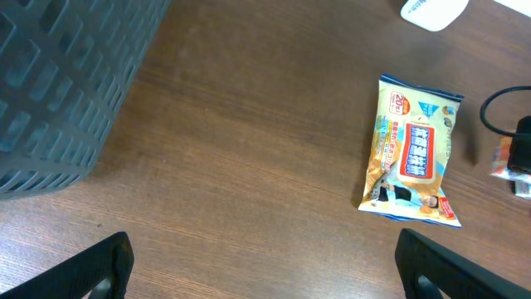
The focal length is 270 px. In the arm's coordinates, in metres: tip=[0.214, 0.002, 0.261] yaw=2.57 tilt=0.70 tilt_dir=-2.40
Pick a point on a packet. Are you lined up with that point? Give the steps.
Packet: at (404, 196)
Spot straight below the gripper: (221, 218)
Offset right in the picture ≈ 0.253 m
Offset up in the picture ≈ 0.031 m
Picture right, in the arm's axes = (cos(yaw), sin(yaw)) = (cos(2.57), sin(2.57)) = (-0.841, 0.541)
Picture up, in the arm's axes = (-sin(yaw), cos(yaw)) = (-0.541, -0.841)
Move = offset right × picture right + offset up × picture up = 0.253 × (-0.841, 0.541) + 0.031 × (-0.541, -0.841) = (-0.230, 0.111) m
Goal = tip + move = (0.214, 0.002) + (-0.230, 0.111) = (-0.016, 0.113) m
Length of the move = √((-0.230)² + 0.111²) = 0.255 m
Lined up (within 0.02 m)? 0.255 ≥ 0.02, so no
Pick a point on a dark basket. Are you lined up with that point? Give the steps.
Dark basket: at (75, 41)
Spot straight below the gripper: (221, 218)
Offset right in the picture ≈ -0.116 m
Offset up in the picture ≈ 0.125 m
Picture right, in the arm's axes = (cos(yaw), sin(yaw)) = (cos(2.57), sin(2.57)) = (-0.841, 0.541)
Picture up, in the arm's axes = (-sin(yaw), cos(yaw)) = (-0.541, -0.841)
Move = offset right × picture right + offset up × picture up = -0.116 × (-0.841, 0.541) + 0.125 × (-0.541, -0.841) = (0.030, -0.168) m
Goal = tip + move = (0.214, 0.002) + (0.030, -0.168) = (0.244, -0.166) m
Length of the move = √(0.030² + (-0.168)²) = 0.171 m
Lined up (within 0.02 m)? 0.171 ≥ 0.02, so no
